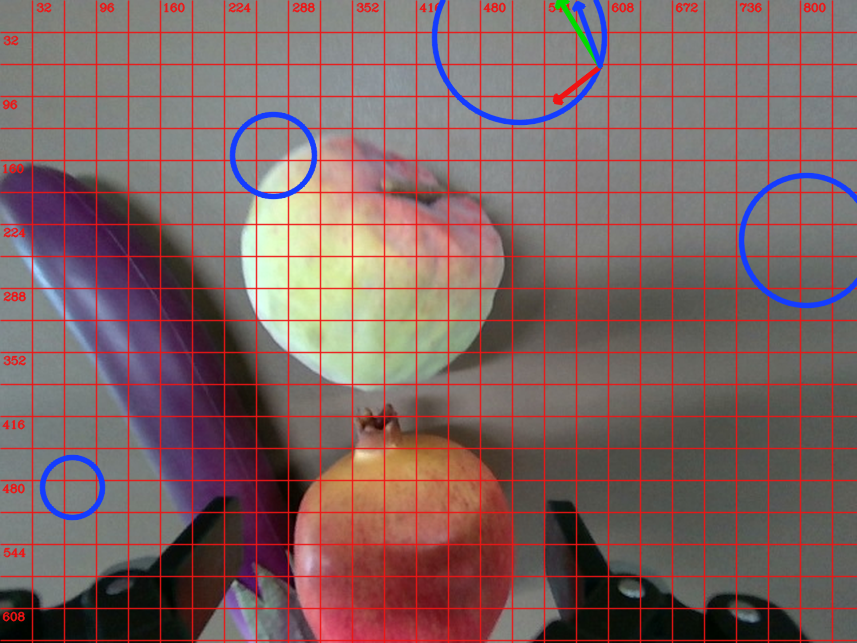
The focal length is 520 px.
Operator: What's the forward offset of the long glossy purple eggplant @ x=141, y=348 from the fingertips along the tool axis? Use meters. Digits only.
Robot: 0.035
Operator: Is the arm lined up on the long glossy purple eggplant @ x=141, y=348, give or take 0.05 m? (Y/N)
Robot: N
